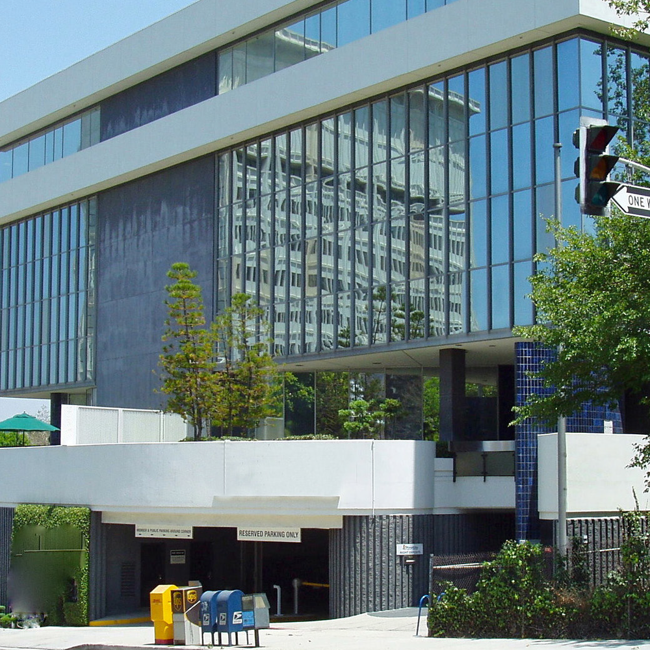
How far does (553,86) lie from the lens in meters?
28.8

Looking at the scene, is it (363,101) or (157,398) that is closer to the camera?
(363,101)

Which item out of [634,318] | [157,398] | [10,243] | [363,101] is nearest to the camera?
[634,318]

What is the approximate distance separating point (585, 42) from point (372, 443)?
39.6 ft

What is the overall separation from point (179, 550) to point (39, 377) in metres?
18.4

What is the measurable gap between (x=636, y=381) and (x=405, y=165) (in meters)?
14.6

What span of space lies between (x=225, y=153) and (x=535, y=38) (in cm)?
1458

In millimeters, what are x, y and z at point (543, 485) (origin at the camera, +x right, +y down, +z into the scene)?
(5255, 3876, 25797)

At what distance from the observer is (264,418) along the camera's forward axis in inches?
1494

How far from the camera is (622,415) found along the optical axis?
29.1 meters

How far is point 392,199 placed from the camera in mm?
33250

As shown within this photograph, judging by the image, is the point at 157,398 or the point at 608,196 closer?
the point at 608,196

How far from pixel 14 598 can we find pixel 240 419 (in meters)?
8.91

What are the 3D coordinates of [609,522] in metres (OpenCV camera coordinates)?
(6.66, 4.63, 25.06)

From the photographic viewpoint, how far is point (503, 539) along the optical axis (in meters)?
30.4

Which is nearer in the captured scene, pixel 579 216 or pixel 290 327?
pixel 579 216

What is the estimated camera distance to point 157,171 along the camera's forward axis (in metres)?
43.3

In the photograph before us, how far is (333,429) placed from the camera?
36.8m

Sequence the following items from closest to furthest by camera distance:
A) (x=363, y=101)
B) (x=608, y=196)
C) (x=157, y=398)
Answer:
(x=608, y=196), (x=363, y=101), (x=157, y=398)

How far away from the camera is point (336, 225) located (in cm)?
3516

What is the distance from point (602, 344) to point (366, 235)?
16.0 m

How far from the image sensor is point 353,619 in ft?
86.8

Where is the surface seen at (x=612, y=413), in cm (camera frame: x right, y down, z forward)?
(760, 233, 2828)
